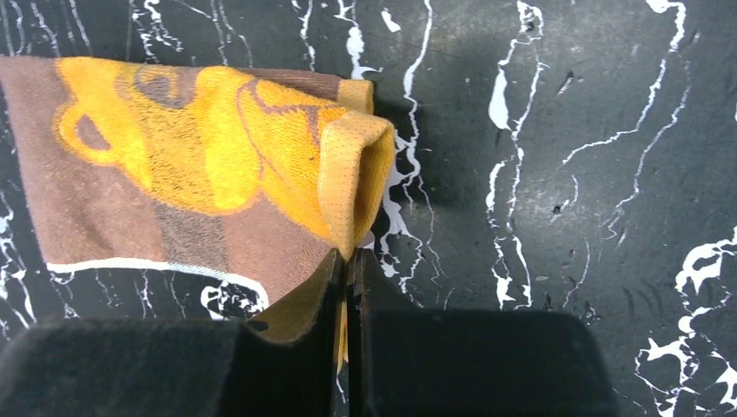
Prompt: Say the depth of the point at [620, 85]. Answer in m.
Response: Close to 0.162 meters.

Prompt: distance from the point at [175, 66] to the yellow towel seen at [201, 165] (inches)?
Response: That's roughly 2.1 inches.

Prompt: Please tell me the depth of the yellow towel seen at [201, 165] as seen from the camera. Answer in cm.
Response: Roughly 20.9 centimeters from the viewpoint.

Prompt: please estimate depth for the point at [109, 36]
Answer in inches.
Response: The camera is 8.4 inches from the point at [109, 36].

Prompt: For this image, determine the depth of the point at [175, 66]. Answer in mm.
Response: I'd say 199 millimeters.

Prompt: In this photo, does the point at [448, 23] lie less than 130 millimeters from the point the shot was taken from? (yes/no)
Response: no

